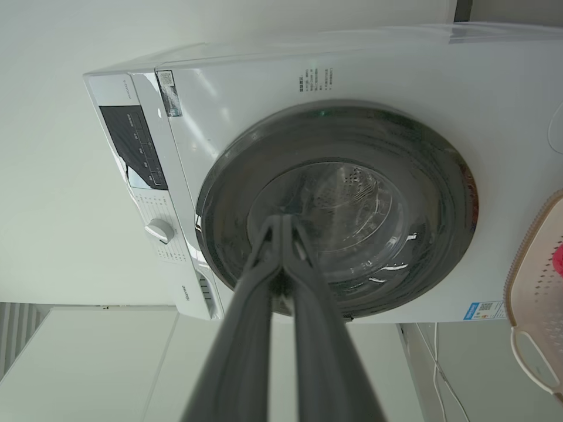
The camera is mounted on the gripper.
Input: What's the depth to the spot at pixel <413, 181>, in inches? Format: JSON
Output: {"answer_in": 17.7}
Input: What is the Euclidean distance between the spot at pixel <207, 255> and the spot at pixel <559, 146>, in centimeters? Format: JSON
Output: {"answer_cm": 61.6}
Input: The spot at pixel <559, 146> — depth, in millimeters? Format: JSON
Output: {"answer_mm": 443}
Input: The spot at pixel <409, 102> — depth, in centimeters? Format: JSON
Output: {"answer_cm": 41.2}
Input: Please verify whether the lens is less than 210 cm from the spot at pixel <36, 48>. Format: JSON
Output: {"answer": true}
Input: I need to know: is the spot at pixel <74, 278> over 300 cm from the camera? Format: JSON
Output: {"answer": false}
